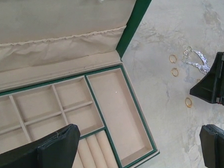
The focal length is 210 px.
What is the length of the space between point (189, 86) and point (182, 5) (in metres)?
0.245

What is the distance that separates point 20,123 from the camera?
0.289 meters

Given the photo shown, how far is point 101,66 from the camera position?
1.133 ft

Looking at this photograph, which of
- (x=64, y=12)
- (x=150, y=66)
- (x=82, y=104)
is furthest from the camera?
(x=150, y=66)

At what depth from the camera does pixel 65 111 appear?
0.311 meters

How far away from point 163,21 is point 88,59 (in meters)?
0.274

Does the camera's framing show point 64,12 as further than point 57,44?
No

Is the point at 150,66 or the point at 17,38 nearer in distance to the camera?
the point at 17,38

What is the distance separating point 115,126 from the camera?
0.344 meters

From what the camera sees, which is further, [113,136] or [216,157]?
[113,136]

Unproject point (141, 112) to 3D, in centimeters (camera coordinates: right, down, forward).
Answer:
(4.9, 4.8, 35.3)

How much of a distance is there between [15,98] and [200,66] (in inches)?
16.91

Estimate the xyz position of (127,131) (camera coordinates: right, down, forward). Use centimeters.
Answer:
(2.7, 7.9, 34.9)

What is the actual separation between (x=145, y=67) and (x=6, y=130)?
28.2cm

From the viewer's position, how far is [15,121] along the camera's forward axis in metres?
0.292

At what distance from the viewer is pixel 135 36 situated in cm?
47.7

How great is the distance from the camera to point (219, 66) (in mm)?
370

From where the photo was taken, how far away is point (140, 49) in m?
0.470

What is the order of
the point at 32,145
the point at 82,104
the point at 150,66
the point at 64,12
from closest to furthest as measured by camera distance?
1. the point at 32,145
2. the point at 64,12
3. the point at 82,104
4. the point at 150,66

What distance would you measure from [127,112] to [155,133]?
0.327 feet

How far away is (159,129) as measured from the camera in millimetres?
424

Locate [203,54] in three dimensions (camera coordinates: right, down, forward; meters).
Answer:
(0.250, -0.082, 0.555)

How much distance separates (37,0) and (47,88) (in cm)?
12.4
